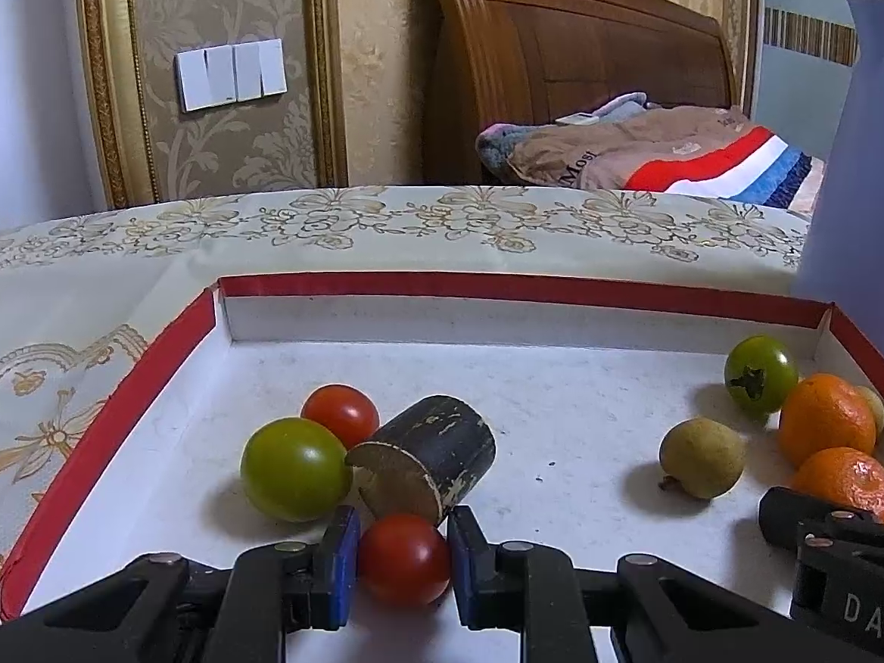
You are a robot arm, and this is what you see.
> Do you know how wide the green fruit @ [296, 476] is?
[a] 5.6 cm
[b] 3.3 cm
b
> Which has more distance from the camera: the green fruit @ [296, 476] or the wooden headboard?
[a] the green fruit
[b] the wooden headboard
b
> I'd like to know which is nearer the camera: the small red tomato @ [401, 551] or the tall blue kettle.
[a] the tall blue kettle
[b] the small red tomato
b
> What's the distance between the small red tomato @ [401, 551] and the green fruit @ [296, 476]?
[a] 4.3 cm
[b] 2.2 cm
a
